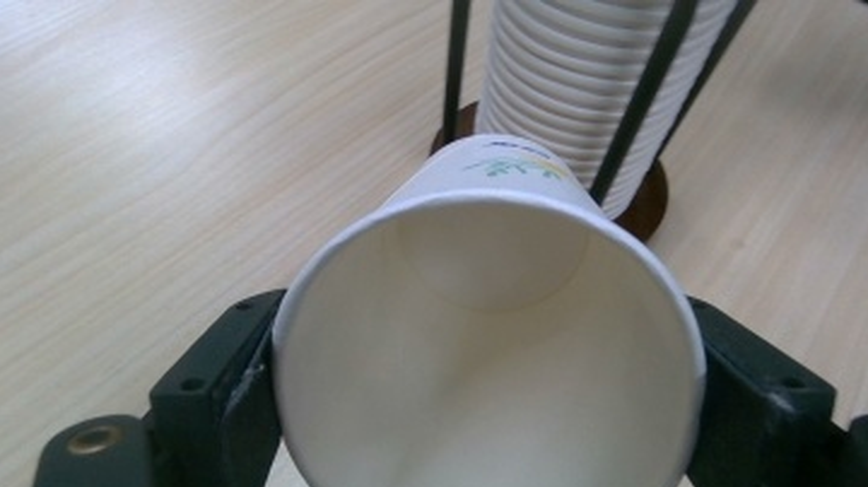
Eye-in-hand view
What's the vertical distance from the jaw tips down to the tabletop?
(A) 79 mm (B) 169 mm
(A) 79 mm
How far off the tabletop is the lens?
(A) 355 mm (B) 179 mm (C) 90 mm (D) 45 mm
(B) 179 mm
